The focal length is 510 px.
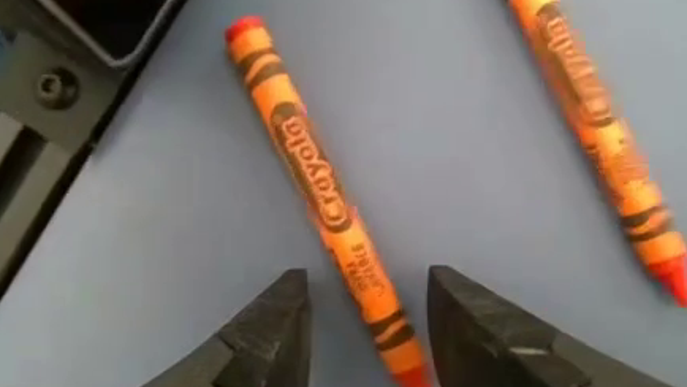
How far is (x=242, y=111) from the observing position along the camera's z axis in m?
0.12

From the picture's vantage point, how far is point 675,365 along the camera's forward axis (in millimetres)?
118

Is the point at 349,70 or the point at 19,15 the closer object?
the point at 19,15

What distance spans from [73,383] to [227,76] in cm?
7.5

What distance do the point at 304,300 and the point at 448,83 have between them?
0.06 metres

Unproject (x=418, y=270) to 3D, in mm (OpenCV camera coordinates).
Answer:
(17, 17, 115)

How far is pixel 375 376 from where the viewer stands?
0.11 metres

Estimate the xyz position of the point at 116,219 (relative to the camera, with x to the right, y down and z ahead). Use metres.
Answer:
(-0.050, 0.006, 0.111)

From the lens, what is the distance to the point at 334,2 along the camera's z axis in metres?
0.12

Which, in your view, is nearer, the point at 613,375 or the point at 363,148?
the point at 613,375

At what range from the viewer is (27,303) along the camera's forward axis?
108 millimetres

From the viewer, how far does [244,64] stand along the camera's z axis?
0.11 meters

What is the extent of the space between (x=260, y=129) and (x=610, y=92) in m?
0.08

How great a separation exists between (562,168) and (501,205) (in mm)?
17

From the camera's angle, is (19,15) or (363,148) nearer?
(19,15)

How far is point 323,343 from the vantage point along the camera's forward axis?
0.11 meters

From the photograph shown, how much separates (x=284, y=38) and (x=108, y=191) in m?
0.05

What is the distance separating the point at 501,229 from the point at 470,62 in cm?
3.8

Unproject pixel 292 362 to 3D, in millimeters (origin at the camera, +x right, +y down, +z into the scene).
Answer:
(-8, 26, 79)

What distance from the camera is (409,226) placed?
11.6cm

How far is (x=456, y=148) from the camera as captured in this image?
0.12m
